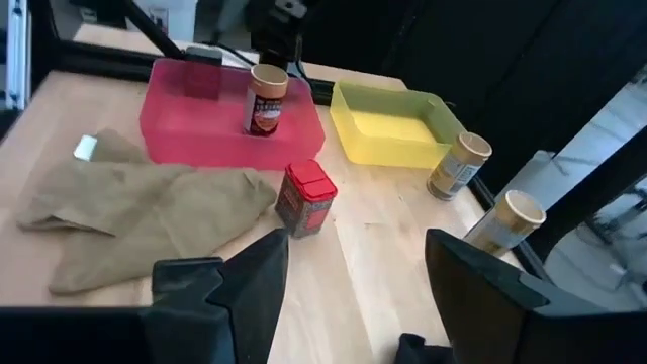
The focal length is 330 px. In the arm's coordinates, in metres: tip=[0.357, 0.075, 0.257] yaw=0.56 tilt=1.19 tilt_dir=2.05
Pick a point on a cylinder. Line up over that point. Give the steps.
Cylinder: at (265, 101)
Where the gripper would land: below the picture
Error right in the picture ≈ -0.068 m
Error up in the picture ≈ 0.379 m
Picture right, in the arm's axes = (cos(yaw), sin(yaw)) = (cos(0.56), sin(0.56)) = (0.847, 0.531)
Picture up, in the arm's axes = (-sin(yaw), cos(yaw)) = (-0.531, 0.847)
Move = error right × picture right + error up × picture up = -0.068 × (0.847, 0.531) + 0.379 × (-0.531, 0.847) = (-0.259, 0.285) m
Target = tip + move = (0.357, 0.075) + (-0.259, 0.285) = (0.098, 0.360) m
Length of the move = √((-0.259)² + 0.285²) = 0.385 m
Lined up to begin with (within 0.02 m)? 0.385 ≥ 0.02, so no
